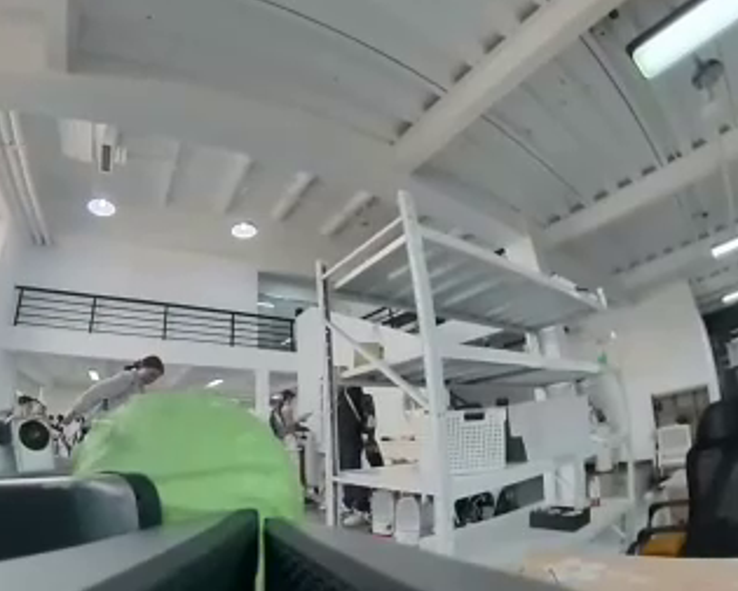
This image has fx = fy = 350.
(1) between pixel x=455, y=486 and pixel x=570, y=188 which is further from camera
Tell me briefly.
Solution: Pixel x=570, y=188 sits farther back.
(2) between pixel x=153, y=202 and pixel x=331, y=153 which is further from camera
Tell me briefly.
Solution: Pixel x=153, y=202 sits farther back.
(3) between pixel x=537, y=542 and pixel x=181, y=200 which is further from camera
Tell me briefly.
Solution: Pixel x=181, y=200 sits farther back.
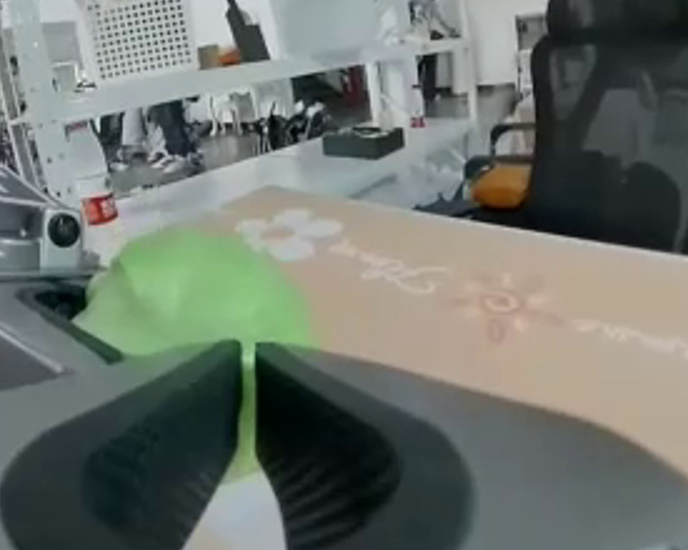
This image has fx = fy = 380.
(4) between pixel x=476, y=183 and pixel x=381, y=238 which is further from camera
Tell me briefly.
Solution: Pixel x=476, y=183 sits farther back.
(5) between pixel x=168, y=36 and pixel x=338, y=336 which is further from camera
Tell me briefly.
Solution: Pixel x=168, y=36 sits farther back.
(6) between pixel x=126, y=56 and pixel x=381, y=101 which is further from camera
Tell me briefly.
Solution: Pixel x=381, y=101 sits farther back.
